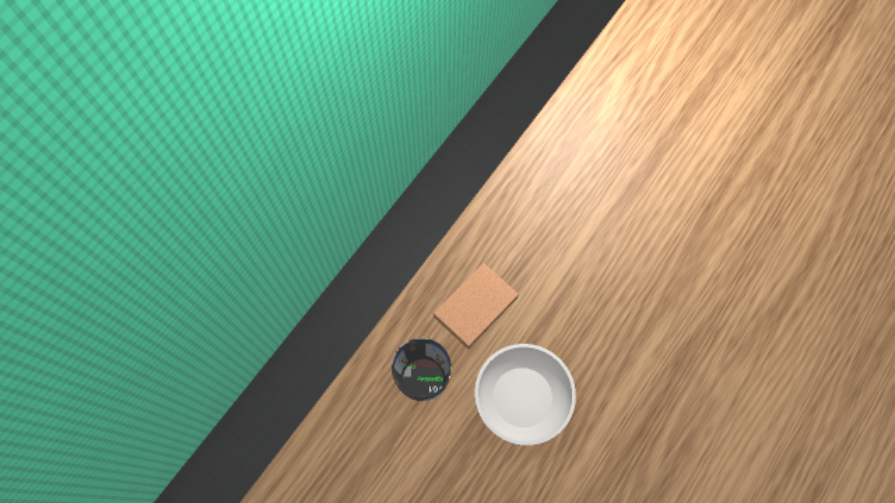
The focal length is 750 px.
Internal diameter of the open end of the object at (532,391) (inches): 4.5 in
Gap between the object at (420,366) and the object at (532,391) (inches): 1.3 in
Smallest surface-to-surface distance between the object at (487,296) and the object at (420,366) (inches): 1.5 in
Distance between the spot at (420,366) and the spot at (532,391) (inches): 5.6 in
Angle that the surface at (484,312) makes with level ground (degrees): 0°
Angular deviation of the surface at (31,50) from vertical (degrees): 0°
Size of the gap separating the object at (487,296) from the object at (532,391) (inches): 1.2 in
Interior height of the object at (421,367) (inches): 3.1 in
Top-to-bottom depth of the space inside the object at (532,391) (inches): 1.2 in
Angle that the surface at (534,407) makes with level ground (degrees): 0°
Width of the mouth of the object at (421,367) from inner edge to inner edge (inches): 2.6 in
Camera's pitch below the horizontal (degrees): 70°
